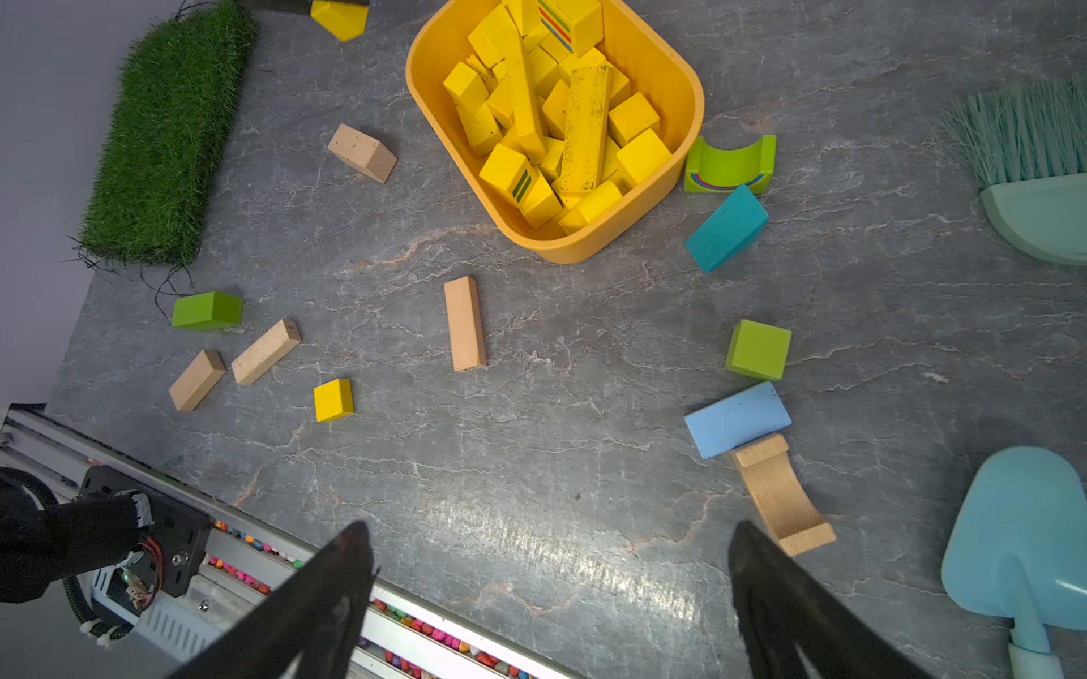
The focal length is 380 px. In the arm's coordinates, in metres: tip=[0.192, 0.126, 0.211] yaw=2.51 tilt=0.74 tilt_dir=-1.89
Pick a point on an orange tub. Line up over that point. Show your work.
Orange tub: at (658, 72)
Spot straight below the gripper: (622, 469)
Gap right in the image ≈ 0.042 m
Gap up in the image ≈ 0.263 m
Image right, in the arm's axes = (cos(yaw), sin(yaw)) = (cos(2.51), sin(2.51)) = (-0.807, 0.590)
Image up, in the arm's axes = (-sin(yaw), cos(yaw)) = (-0.590, -0.807)
Move = gap right · image right + gap up · image up = 0.042 · (-0.807, 0.590) + 0.263 · (-0.590, -0.807) = (-0.189, -0.187) m
Target = tip + move = (0.192, 0.126) + (-0.189, -0.187) = (0.003, -0.061) m
Length of the move = √((-0.189)² + (-0.187)²) = 0.266 m
Lined up before the move (within 0.02 m)? 0.266 ≥ 0.02, so no
